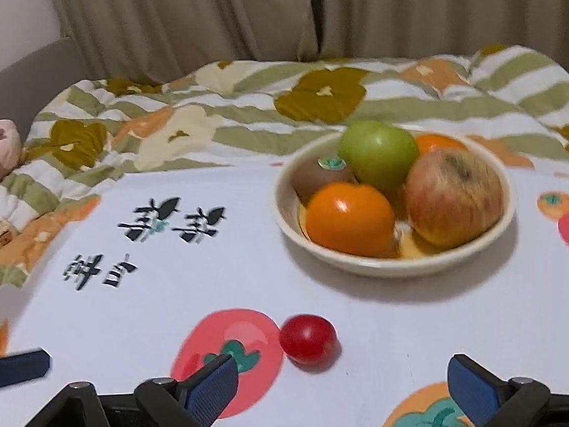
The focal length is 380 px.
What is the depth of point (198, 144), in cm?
84.3
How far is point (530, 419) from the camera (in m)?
0.070
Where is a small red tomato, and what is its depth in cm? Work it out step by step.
Position in the image: (307, 338)
Endpoints: (279, 337), (336, 341)
Size in pixels = sqrt((336 - 279)^2 + (341 - 337)^2) = 57 px
Physical size ≈ 3.5 cm
Depth = focal length * physical size / size in pixels = 380 * 3.5 / 57 = 23.3 cm
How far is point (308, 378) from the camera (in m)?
0.224
